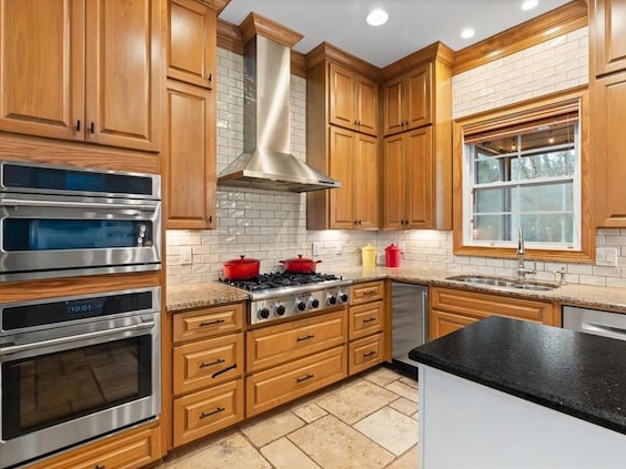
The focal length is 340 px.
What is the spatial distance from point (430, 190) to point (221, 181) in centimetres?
199

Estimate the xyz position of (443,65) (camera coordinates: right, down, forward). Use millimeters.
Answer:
(1275, -1649, 3346)

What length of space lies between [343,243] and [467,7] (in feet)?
7.75

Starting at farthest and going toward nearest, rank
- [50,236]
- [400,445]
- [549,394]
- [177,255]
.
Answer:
[177,255]
[400,445]
[50,236]
[549,394]

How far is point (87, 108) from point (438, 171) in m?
2.88

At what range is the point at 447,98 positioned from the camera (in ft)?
11.2

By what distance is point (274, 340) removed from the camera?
8.02 feet

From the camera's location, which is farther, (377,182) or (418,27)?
(377,182)

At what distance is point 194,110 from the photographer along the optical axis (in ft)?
7.96

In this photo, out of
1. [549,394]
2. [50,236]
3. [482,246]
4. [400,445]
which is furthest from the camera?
[482,246]

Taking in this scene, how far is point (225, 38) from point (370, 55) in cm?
141

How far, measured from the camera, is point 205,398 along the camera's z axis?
214cm

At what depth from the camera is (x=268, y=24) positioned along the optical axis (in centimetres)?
283

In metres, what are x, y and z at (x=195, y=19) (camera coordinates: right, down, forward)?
(-0.82, -1.52, 2.43)

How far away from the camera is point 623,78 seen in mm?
2188

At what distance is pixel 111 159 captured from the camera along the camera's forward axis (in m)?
1.76

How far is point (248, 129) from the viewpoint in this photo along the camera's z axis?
3.00 metres

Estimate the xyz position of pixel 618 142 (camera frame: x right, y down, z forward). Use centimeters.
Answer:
(199, -60, 222)

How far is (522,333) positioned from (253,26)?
9.46 feet

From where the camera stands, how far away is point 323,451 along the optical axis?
211cm

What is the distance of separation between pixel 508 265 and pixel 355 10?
2535 mm

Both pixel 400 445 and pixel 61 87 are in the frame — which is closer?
pixel 61 87

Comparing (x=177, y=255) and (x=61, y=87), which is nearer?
(x=61, y=87)
